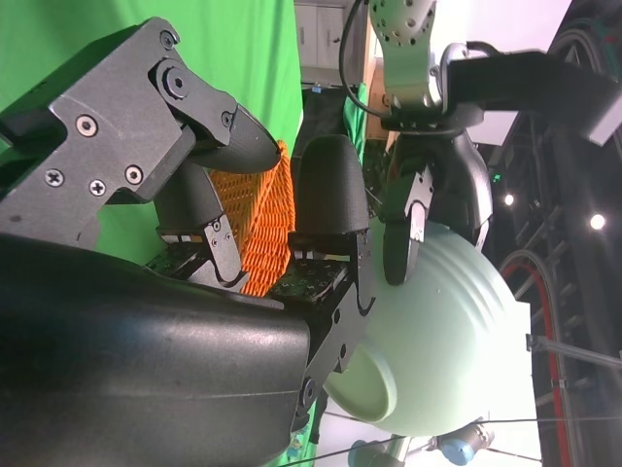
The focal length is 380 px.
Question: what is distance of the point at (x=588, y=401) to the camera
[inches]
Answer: About 123.9 inches

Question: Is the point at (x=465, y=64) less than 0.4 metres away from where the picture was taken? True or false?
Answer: True

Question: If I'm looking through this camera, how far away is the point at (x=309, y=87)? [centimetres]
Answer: About 135.5 centimetres

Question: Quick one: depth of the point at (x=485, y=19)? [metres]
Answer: About 2.173 metres

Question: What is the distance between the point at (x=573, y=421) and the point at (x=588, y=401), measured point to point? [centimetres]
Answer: About 21.6 centimetres

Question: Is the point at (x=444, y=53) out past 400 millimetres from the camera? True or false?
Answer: False

